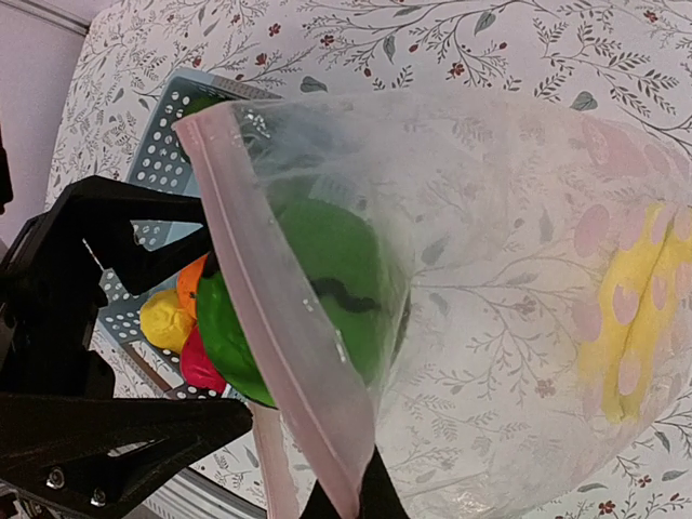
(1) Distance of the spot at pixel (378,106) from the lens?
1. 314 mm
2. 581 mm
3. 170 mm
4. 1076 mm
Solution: 1. 314 mm
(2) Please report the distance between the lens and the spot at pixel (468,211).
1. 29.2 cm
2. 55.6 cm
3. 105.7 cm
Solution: 1. 29.2 cm
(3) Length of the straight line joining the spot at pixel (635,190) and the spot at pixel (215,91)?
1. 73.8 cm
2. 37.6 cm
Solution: 2. 37.6 cm
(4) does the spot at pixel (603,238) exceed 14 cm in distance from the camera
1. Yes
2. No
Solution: 1. Yes
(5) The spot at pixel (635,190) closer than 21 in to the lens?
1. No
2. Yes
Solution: 2. Yes
